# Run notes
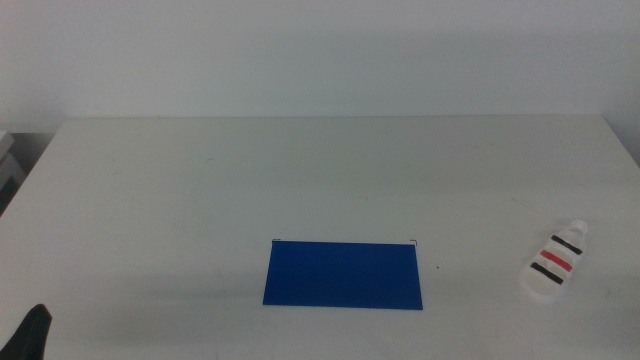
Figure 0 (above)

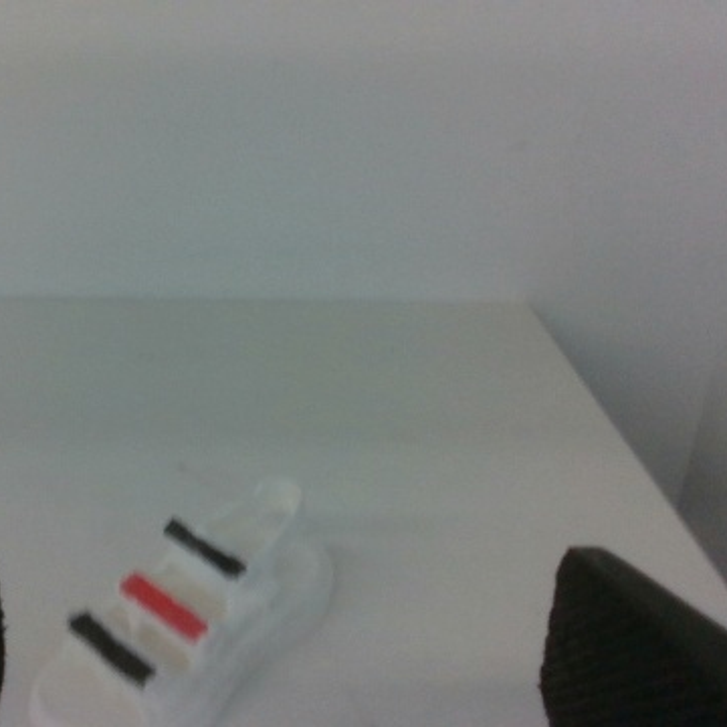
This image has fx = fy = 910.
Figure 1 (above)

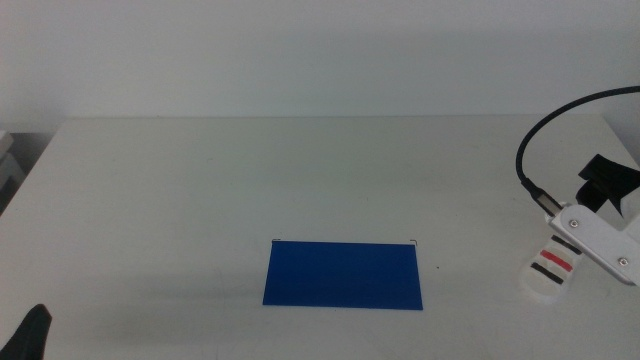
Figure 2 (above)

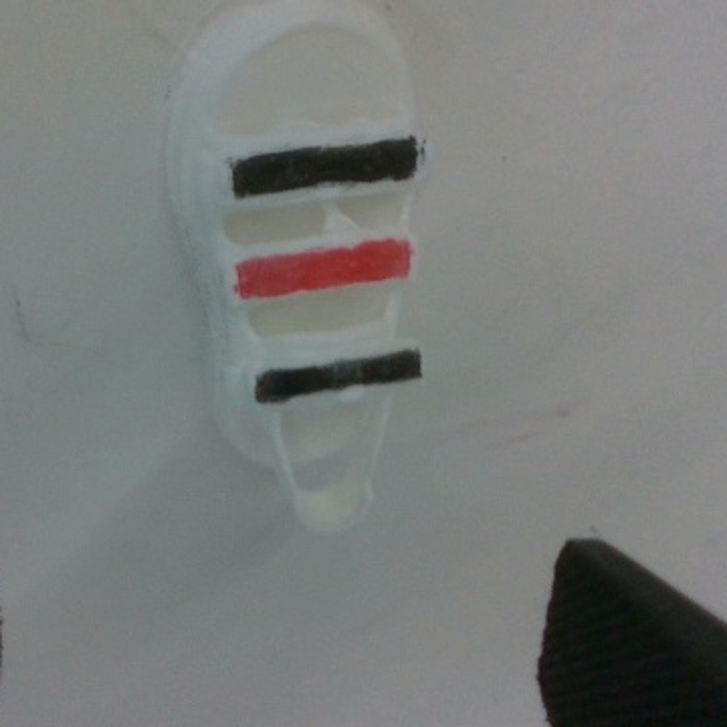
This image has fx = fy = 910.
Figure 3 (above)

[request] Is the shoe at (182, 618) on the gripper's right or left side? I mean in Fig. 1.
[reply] left
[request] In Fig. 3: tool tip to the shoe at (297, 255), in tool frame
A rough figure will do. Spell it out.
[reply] zero inches right / one inch up / three inches forward
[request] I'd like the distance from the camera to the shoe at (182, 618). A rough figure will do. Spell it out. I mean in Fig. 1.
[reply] twelve inches
